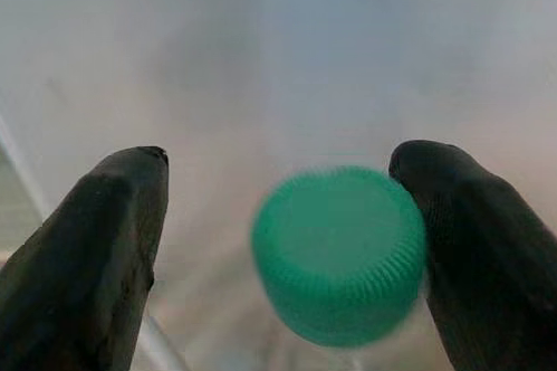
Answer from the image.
| the green ribbed bottle cap span across | 3 cm |
